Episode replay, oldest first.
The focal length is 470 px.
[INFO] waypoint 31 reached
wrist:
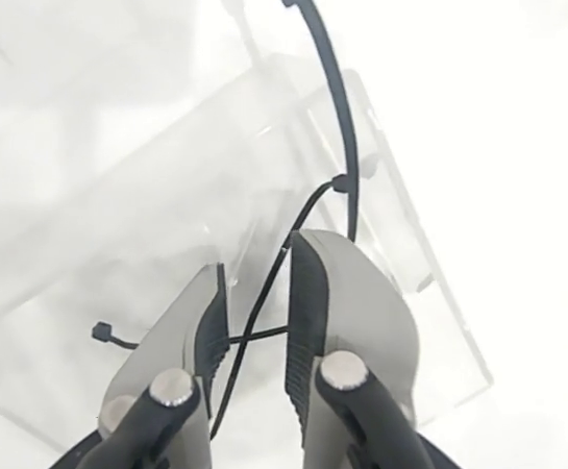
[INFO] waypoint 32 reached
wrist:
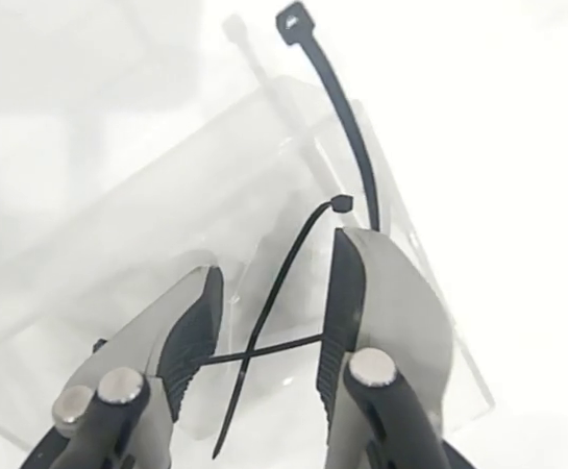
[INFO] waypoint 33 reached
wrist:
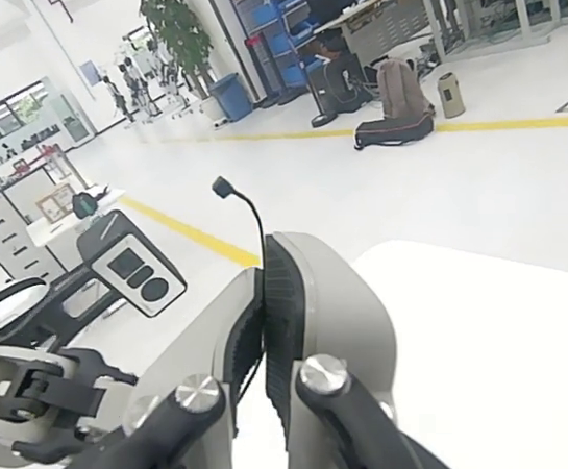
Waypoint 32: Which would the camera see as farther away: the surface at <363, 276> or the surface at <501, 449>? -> The more distant is the surface at <501, 449>.
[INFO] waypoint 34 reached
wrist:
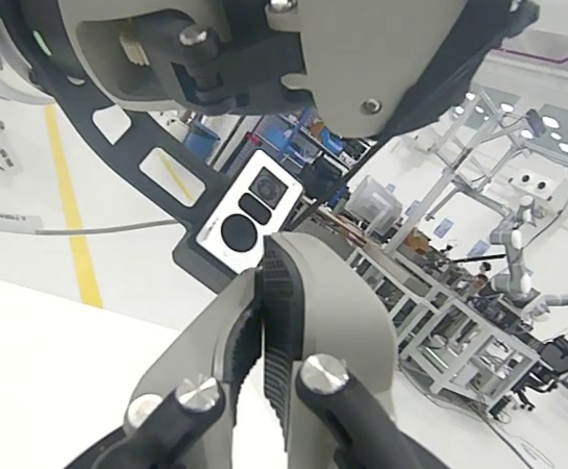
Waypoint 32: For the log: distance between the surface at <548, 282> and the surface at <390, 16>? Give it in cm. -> Roughly 11.3 centimetres.
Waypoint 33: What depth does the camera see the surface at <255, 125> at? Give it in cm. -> About 505.6 centimetres.
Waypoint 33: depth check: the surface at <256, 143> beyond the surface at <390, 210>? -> yes
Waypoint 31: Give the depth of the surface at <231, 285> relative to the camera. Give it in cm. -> Roughly 14.2 centimetres from the viewpoint.
